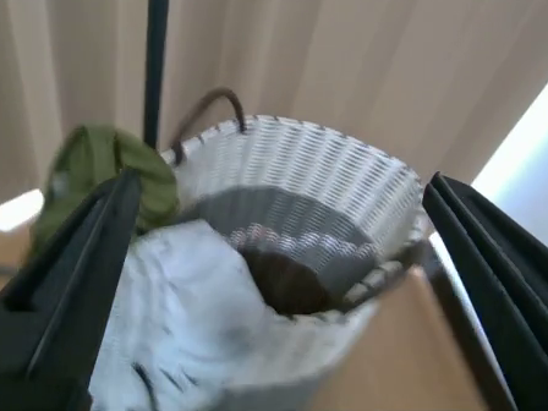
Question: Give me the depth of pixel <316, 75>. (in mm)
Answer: 807 mm

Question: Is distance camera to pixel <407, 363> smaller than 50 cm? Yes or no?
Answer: No

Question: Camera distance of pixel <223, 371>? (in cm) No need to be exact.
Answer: 35 cm

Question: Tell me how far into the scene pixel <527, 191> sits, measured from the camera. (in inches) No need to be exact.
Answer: 33 in

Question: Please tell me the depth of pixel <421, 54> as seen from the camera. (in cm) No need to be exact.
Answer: 77 cm

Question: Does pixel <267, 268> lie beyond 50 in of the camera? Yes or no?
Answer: No

